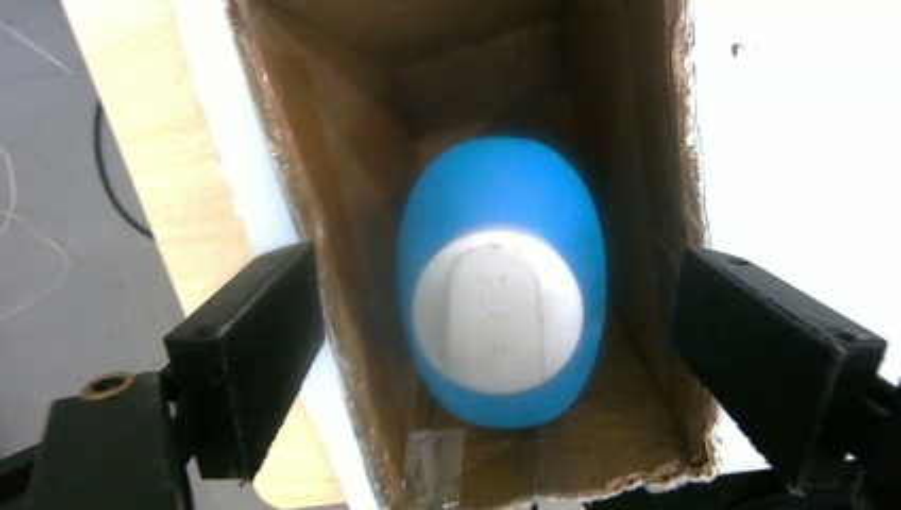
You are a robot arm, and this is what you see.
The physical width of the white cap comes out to 3.3 cm.
